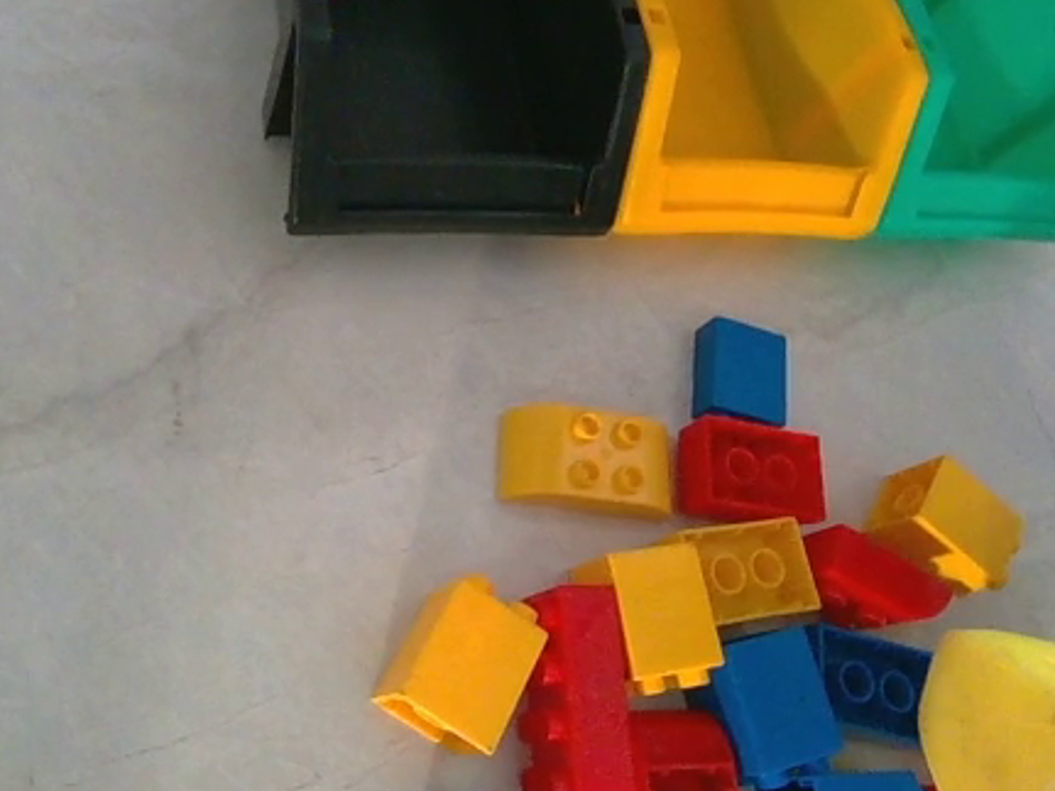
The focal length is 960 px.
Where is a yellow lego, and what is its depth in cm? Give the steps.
Position in the image: (564, 454)
Edges: (500, 447), (668, 469)
Apparent size = √((668 - 500)² + (469 - 447)²) = 169 px
Actual size ≈ 5.9 cm
Distance = focal length × actual size / apparent size = 960 × 5.9 / 169 = 33.5 cm
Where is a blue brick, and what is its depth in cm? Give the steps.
Position in the image: (738, 361)
Edges: (693, 371), (786, 371)
Apparent size = 786 - 693 = 93 px
Actual size ≈ 3.6 cm
Distance = focal length × actual size / apparent size = 960 × 3.6 / 93 = 37.2 cm
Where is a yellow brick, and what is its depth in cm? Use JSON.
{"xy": [933, 513], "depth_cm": 34.4}
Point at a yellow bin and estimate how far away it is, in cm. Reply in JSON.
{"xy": [786, 72], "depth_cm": 42.0}
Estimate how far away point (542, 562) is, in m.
0.326
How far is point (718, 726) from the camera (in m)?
0.300
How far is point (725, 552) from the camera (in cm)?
32.8
